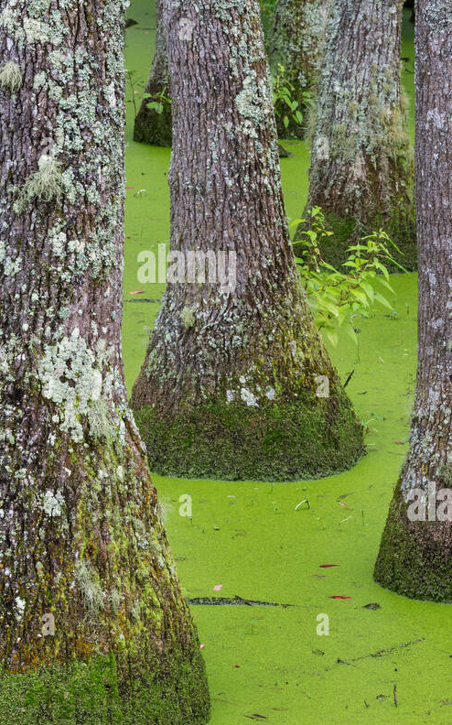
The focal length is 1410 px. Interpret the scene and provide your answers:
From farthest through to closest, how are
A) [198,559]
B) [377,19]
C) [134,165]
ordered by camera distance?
[134,165] > [377,19] > [198,559]

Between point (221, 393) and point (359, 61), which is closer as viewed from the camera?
point (221, 393)

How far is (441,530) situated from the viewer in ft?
17.6

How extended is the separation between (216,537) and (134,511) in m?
1.61

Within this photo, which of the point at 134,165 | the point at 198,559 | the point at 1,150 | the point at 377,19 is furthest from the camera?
the point at 134,165

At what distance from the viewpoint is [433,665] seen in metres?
4.91

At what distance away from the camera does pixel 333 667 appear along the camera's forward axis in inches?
192

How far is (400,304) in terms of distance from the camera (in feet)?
29.5

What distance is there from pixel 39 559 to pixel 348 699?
3.95ft

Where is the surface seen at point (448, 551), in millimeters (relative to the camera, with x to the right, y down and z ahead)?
(837, 709, 5356)

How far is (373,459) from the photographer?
6778mm

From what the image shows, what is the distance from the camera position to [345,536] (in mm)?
5973

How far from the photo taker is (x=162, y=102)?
12.2 metres

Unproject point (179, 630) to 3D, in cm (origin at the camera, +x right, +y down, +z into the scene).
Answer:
(-14, 83, 440)

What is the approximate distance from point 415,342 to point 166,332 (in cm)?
245

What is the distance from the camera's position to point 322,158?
9439 millimetres

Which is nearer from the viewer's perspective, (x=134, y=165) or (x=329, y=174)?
(x=329, y=174)

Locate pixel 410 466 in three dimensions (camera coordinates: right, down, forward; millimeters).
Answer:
(705, 397, 5438)

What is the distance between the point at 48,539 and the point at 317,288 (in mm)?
2990

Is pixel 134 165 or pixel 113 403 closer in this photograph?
pixel 113 403

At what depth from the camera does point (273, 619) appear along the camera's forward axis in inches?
206

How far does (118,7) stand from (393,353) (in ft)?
14.1

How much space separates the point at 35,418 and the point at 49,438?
0.07 meters
